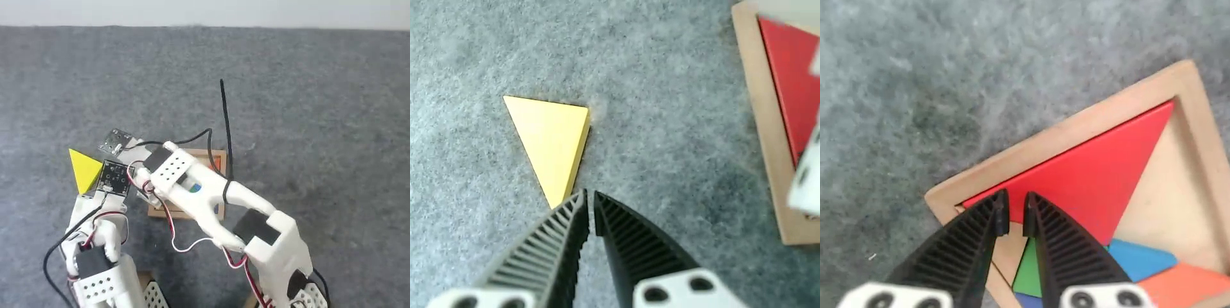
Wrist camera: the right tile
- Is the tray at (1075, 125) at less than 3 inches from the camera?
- no
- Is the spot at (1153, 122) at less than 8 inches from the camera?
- yes
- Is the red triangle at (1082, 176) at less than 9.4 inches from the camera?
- yes
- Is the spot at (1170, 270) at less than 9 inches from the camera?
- yes
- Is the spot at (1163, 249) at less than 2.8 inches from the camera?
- no
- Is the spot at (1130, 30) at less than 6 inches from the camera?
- yes
